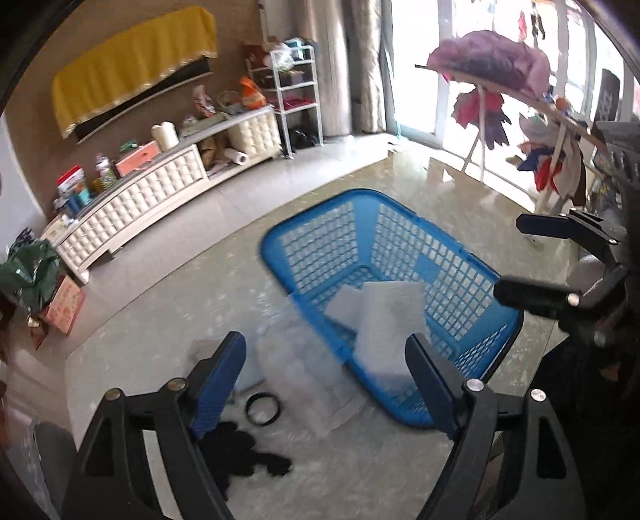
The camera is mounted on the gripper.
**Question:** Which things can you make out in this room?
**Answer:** A plastic basket, some cloths, a long cabinet, a wall-mounted TV with a yellow cover, a small shelf rack and a drying rack with laundry.

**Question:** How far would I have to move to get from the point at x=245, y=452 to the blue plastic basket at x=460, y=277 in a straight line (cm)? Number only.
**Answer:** 31.4

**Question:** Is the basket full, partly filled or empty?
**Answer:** Partly filled, mostly empty.

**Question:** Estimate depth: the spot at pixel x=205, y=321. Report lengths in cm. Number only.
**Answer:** 35.3

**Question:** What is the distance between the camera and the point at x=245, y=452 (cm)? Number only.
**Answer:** 21.0

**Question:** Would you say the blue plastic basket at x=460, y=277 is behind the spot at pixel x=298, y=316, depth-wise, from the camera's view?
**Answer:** No.

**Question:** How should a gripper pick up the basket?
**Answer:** Grip it firmly by the rim.

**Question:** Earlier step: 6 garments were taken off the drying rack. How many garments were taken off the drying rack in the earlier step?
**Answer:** In the earlier step, 6 garments were taken off the drying rack.

